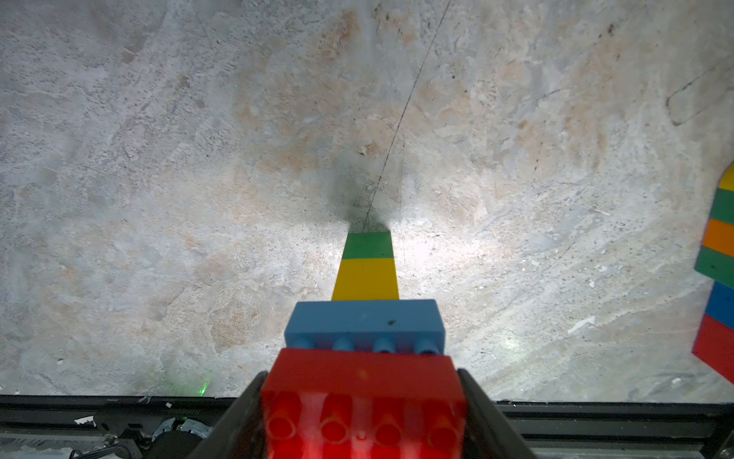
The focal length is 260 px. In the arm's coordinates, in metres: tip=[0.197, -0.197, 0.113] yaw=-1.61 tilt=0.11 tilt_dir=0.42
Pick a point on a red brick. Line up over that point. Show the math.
Red brick: pixel (359, 421)
Where the gripper would land: (362, 380)
Gap right in the image ~ 0.000 m
Gap up in the image ~ 0.005 m (measured parallel to the ground, though from here the point appears below the landing spot)
Image right, in the arm's axes = (cos(yaw), sin(yaw)) = (cos(-1.61), sin(-1.61)) = (-0.039, -0.999)
Image up, in the arm's axes = (-sin(yaw), cos(yaw)) = (0.999, -0.039)
Move = gap right * image right + gap up * image up = 0.000 * (-0.039, -0.999) + 0.005 * (0.999, -0.039) = (0.005, 0.000) m
New position = tip + move = (0.197, -0.197) + (0.005, 0.000) = (0.202, -0.197) m
Length of the move = sqrt(0.005**2 + 0.000**2) = 0.005 m
Lined up already (within 0.02 m)? 0.005 < 0.02, so yes
